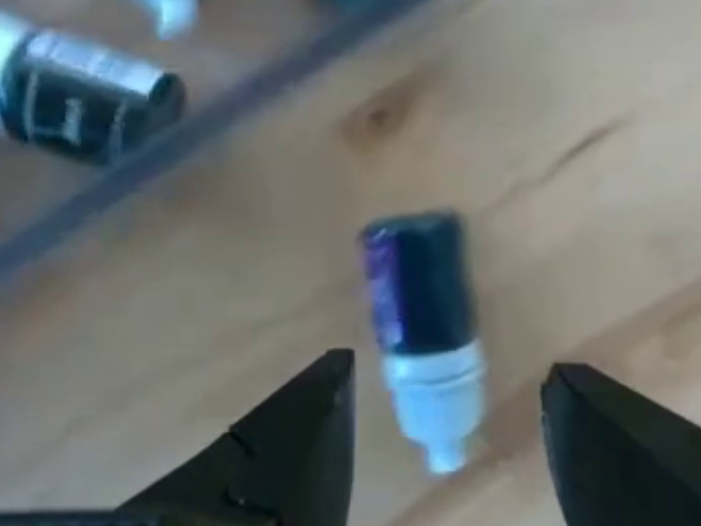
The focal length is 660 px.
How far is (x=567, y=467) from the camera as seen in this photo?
92 millimetres

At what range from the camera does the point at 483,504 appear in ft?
0.478

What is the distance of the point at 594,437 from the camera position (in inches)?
3.27

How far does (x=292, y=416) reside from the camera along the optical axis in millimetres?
79

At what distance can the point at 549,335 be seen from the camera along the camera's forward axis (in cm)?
14.3

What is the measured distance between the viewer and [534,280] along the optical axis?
0.467ft

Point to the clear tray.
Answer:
(249, 88)

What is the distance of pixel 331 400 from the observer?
0.084 meters

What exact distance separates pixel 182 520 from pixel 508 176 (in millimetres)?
121

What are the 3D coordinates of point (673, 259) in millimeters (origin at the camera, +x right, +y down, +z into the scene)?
(73, -1, 143)

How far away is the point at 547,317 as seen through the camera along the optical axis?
0.143 meters

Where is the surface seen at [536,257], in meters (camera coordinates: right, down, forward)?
(0.041, -0.001, 0.142)
